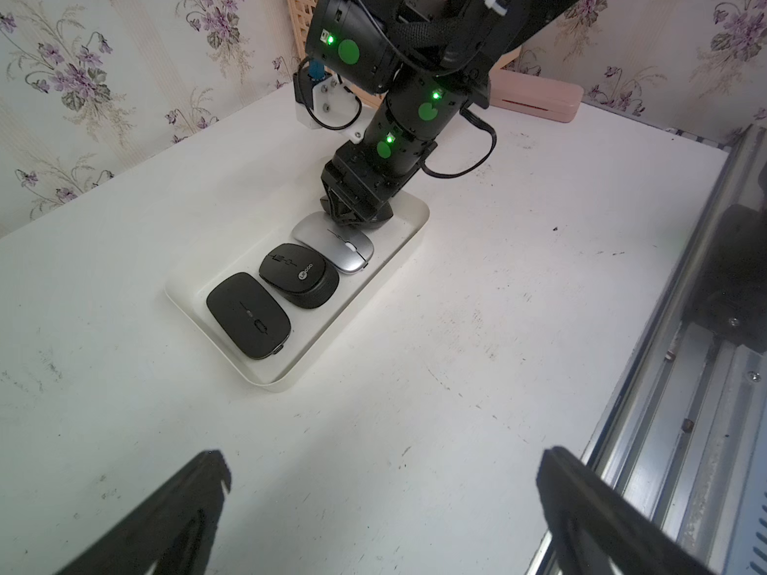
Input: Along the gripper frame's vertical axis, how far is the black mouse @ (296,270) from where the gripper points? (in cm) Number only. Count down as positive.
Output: 7.3
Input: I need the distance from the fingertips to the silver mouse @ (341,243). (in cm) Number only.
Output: 33.7
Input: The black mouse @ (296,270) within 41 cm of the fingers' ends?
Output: yes
